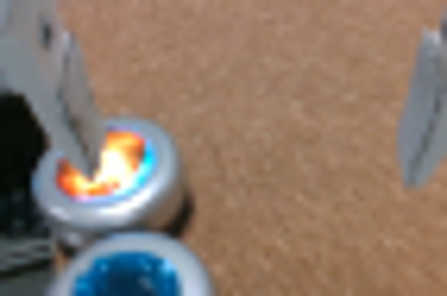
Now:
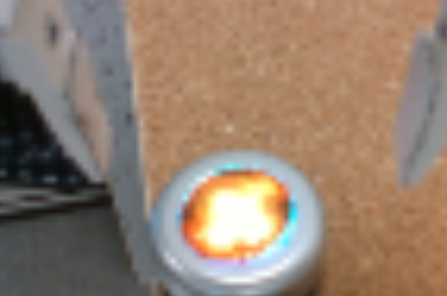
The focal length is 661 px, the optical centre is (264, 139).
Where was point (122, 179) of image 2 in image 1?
hidden
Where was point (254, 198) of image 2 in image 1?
[116, 148]
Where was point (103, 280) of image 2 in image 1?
out of view
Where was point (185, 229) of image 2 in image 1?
[57, 179]
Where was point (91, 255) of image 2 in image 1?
out of view
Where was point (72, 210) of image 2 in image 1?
hidden
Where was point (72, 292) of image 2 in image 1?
out of view
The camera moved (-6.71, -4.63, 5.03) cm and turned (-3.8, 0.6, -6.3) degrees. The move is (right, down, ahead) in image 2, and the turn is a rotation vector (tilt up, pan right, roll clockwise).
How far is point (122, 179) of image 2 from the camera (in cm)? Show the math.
Match in image 1: hidden, so can't triangulate
Depth by eye ≈ 142.2 cm
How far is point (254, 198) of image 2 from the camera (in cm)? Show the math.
Match in image 1: (116, 148)
Lens distortion: small
With the camera's turn undone = (116, 148) rotated by (3.8, -0.6, 6.3) degrees = (111, 87)
Parallax in x = 111 − 254 = -143 px
Pixels from centre = 111 − 264 = -153 px
Depth = (focal length × move right − pixels from centre × move ahead) ÷ parallax = (661 × (-6.71) − (-153) × 5.03) ÷ (-143) = (-4435.31 − (-769.59)) ÷ (-143) = -3665.72 ÷ (-143) = 25.6 cm
